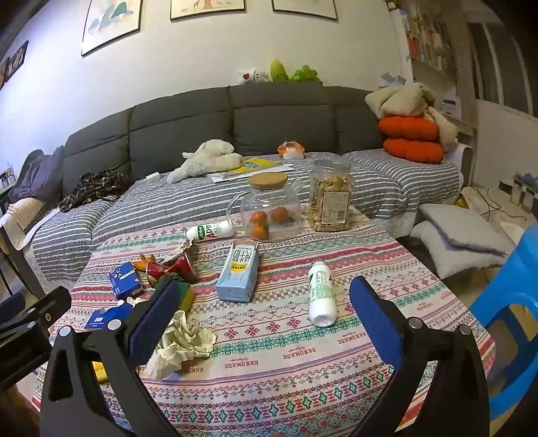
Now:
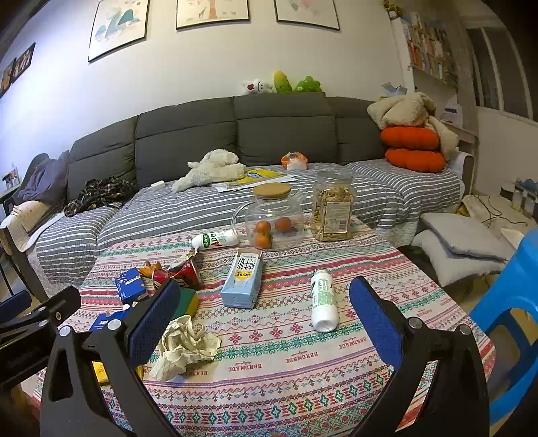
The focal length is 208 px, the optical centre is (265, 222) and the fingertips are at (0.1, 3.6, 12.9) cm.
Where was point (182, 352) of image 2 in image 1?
[177, 349]
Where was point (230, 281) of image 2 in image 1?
[225, 274]
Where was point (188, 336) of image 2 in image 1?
[182, 332]
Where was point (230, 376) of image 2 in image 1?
[226, 374]
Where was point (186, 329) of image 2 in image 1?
[181, 326]
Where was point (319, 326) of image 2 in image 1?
[317, 321]
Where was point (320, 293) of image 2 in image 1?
[318, 286]
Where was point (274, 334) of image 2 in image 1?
[271, 329]
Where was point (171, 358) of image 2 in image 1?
[166, 356]
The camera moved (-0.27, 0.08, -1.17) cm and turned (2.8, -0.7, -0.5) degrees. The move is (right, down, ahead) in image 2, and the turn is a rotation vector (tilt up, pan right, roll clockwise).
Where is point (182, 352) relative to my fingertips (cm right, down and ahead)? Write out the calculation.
In image 1: (177, 349)
Lens distortion: too large to triangulate
Depth by eye ~ 20.1 cm
Right of the camera ~ -10.0 cm
Down from the camera ~ 15.8 cm
Offset = (right, down, depth) - fingertips = (-10.0, 15.8, 20.1) - (0.1, 3.6, 12.9) = (-10.1, 12.2, 7.2) cm
Is that point where the fingertips would close? no
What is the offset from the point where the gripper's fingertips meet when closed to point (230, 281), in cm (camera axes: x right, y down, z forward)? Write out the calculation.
In image 1: (225, 274)
Lens distortion: small
With the camera's turn undone = (225, 274) rotated by (-2.8, 0.7, 0.5) degrees = (227, 284)
Parallax in x = 227 - 230 = -3 px, too small to triangulate
Depth by eye ~ 31.8 cm
Right of the camera ~ -5.5 cm
Down from the camera ~ 9.4 cm
Offset = (right, down, depth) - fingertips = (-5.5, 9.4, 31.8) - (0.1, 3.6, 12.9) = (-5.6, 5.8, 18.9) cm
Is that point where the fingertips would close? no
